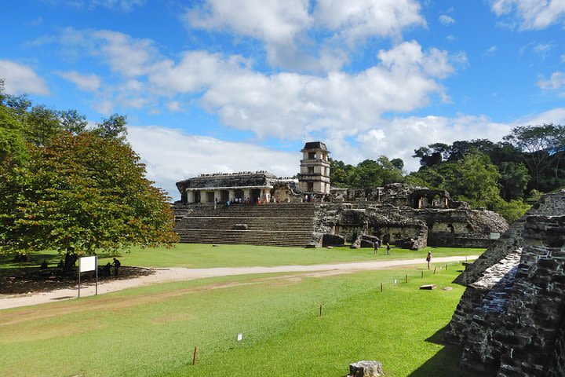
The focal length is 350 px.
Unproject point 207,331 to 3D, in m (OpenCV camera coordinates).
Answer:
(-1.79, 3.40, 8.44)

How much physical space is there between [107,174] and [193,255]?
9.32 metres

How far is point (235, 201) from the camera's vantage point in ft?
140

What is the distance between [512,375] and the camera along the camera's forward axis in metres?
4.85

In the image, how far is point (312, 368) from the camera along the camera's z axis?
620 cm

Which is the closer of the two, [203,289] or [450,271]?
[203,289]

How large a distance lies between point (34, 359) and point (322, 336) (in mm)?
5801

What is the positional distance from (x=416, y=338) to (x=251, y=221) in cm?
2745

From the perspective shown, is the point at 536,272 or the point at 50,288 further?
the point at 50,288

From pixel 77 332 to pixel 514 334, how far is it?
9.07 m

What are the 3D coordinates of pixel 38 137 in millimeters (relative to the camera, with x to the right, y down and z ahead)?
(-18262, -3852, 26484)

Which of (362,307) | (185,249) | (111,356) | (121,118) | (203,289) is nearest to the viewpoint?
(111,356)

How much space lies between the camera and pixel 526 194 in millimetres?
54031

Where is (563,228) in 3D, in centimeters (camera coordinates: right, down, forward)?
(382, 55, 482)

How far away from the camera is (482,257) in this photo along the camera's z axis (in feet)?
37.2

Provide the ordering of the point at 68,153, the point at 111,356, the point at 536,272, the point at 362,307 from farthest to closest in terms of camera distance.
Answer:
1. the point at 68,153
2. the point at 362,307
3. the point at 111,356
4. the point at 536,272

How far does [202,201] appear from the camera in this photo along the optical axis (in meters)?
48.4

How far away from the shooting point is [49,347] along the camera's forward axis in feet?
24.8

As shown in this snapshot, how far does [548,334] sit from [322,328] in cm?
462

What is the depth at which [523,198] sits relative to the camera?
166 ft

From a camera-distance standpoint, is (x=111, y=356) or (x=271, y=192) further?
(x=271, y=192)

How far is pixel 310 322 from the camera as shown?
882 centimetres

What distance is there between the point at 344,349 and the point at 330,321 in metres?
1.79
